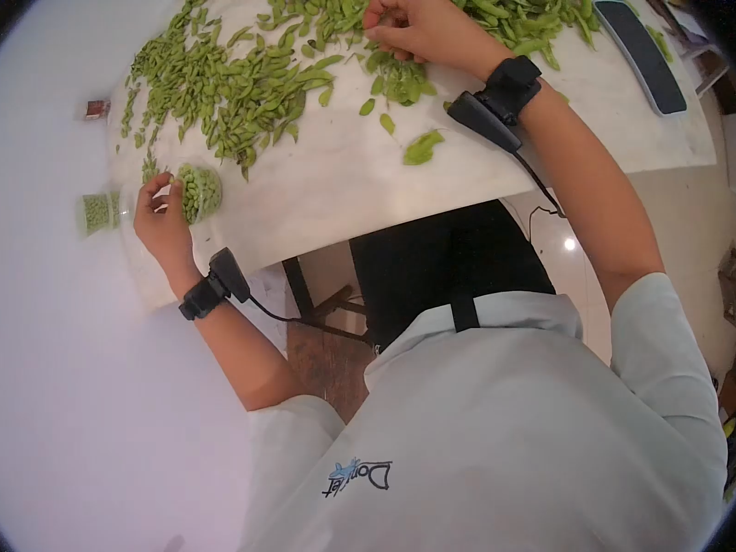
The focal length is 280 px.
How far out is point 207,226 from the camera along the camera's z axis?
1.342 ft

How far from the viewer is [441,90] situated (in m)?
0.243

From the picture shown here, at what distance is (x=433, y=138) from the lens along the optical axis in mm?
255

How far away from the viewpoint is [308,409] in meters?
0.287

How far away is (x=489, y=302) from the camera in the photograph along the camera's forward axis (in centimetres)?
34.3

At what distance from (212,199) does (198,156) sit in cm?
9.8

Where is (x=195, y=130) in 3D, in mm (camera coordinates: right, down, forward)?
(-282, -245, 358)

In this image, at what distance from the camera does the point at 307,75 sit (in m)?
0.275

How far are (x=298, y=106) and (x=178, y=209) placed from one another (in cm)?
19.2

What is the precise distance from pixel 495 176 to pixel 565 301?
0.206 metres

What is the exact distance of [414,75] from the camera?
0.786 feet

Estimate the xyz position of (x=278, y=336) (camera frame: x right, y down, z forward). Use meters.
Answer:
(-0.359, 0.242, 1.075)

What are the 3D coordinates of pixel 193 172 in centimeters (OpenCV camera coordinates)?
(-24.9, -15.2, 33.2)

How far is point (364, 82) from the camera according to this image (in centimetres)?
26.2

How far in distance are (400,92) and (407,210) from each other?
133 mm

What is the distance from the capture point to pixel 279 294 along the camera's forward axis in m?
1.107
